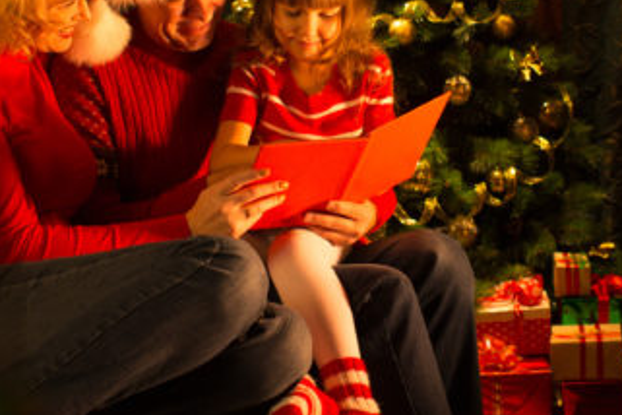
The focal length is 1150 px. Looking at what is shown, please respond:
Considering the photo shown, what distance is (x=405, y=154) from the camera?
1.77m

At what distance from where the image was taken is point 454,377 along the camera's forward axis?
1960mm

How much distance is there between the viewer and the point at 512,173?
2823 millimetres

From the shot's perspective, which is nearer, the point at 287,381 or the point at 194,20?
the point at 287,381

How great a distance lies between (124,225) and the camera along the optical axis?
172cm

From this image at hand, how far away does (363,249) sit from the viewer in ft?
6.73

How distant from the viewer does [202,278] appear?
1.55 m

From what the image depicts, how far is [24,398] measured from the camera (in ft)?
4.90

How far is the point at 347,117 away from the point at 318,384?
51 centimetres

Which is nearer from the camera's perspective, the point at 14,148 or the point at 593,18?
the point at 14,148

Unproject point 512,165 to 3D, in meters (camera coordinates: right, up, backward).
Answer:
(0.50, 0.10, -2.86)

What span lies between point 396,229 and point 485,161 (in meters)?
0.28

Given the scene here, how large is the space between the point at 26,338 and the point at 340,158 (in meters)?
0.51

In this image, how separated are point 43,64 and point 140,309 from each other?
606mm

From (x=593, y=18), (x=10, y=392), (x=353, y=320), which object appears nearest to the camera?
(x=10, y=392)

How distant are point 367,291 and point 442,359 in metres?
0.21

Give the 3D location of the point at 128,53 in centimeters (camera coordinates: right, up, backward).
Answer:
(-32, 27, -199)

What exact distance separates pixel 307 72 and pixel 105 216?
1.41ft

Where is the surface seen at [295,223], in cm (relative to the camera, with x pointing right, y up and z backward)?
(-2, -3, -190)

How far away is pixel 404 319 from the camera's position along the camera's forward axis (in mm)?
1825

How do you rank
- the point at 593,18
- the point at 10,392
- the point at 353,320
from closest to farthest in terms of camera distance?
1. the point at 10,392
2. the point at 353,320
3. the point at 593,18

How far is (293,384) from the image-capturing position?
1.68m

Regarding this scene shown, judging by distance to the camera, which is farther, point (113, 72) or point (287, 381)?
point (113, 72)
